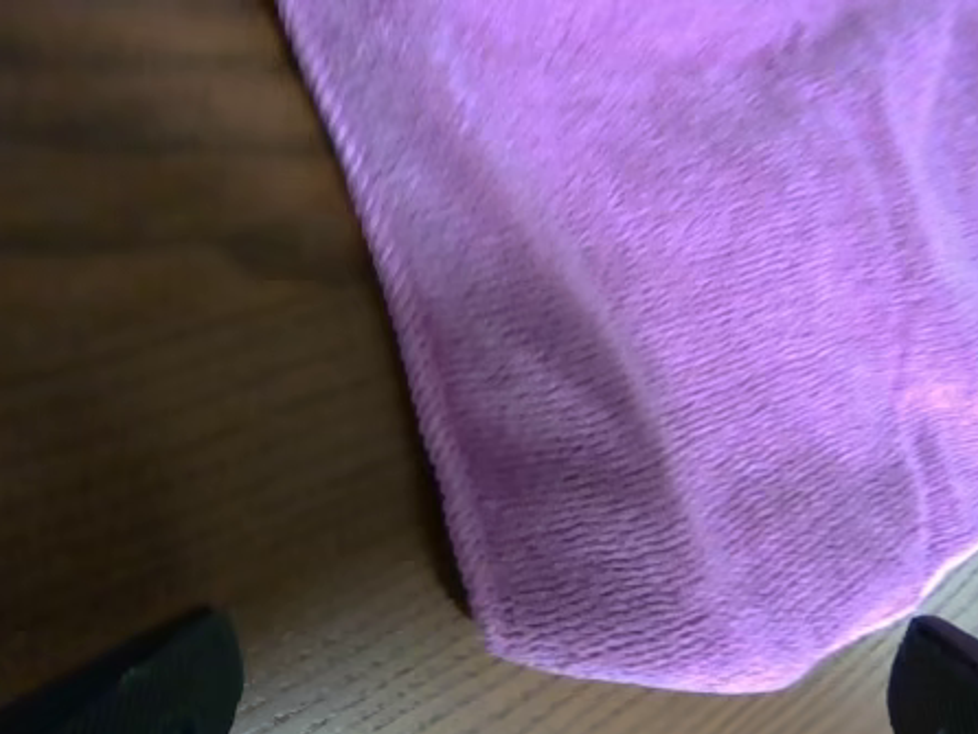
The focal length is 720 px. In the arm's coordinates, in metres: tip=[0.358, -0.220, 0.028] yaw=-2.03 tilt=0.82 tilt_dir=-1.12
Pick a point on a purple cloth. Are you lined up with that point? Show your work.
Purple cloth: at (746, 264)
Spot straight below the gripper: (440, 613)
Gap right in the image: about 0.069 m
Gap up in the image: about 0.075 m
Image right, in the arm's axes = (cos(yaw), sin(yaw)) = (cos(-2.03), sin(-2.03)) = (-0.443, -0.896)
Image up, in the arm's axes = (-sin(yaw), cos(yaw)) = (0.896, -0.443)
Move = gap right * image right + gap up * image up = 0.069 * (-0.443, -0.896) + 0.075 * (0.896, -0.443) = (0.037, -0.095) m
Target = tip + move = (0.358, -0.220) + (0.037, -0.095) = (0.395, -0.315) m
Distance to move = sqrt(0.037^2 + (-0.095)^2) = 0.102 m
Lined up (within 0.02 m)? 0.102 >= 0.02, so no
